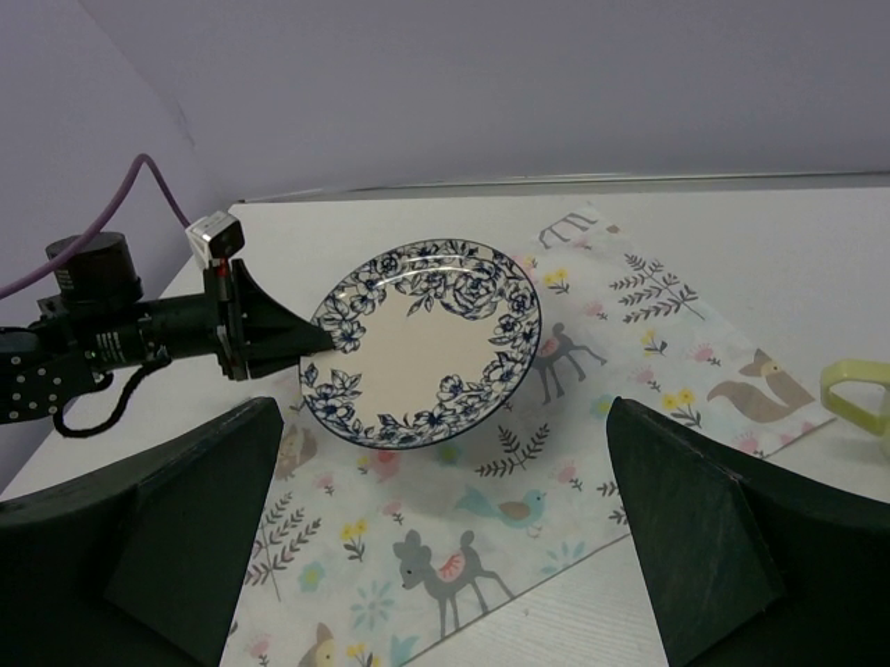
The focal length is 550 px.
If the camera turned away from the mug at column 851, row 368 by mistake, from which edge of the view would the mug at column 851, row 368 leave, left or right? Right.
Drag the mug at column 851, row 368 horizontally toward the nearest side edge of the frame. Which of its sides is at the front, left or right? Right.
